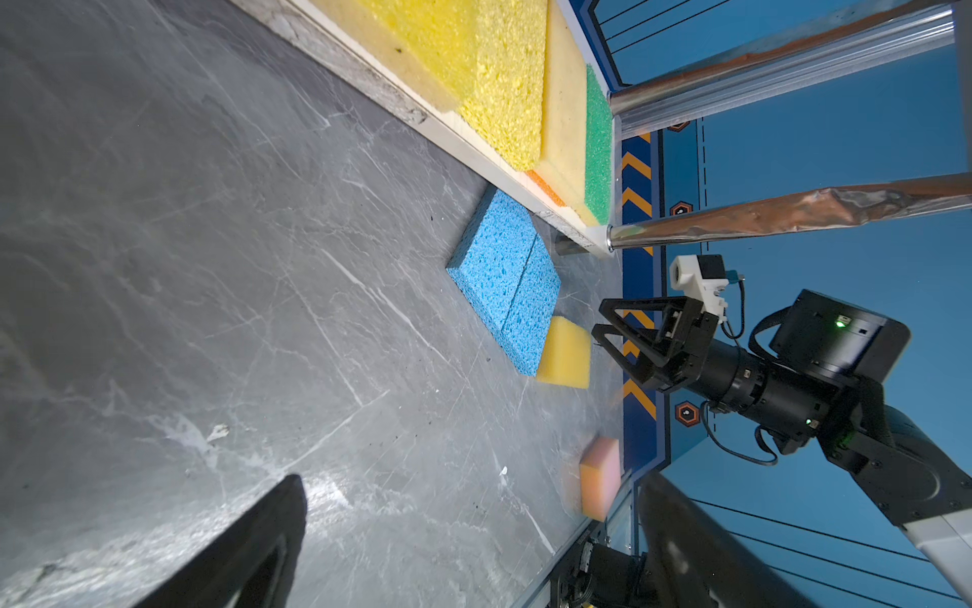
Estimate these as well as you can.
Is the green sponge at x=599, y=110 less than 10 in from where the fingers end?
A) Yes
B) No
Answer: B) No
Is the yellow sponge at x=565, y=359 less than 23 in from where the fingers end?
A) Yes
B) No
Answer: A) Yes
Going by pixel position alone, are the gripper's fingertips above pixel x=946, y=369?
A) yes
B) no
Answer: B) no
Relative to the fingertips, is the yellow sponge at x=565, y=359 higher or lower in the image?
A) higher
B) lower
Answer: A) higher
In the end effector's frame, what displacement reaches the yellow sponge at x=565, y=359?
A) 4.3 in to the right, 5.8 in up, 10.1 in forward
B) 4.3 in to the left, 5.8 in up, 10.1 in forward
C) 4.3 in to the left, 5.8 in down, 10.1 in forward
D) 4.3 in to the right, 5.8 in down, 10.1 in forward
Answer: D) 4.3 in to the right, 5.8 in down, 10.1 in forward
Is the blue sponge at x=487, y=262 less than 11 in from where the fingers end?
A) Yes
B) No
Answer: A) Yes
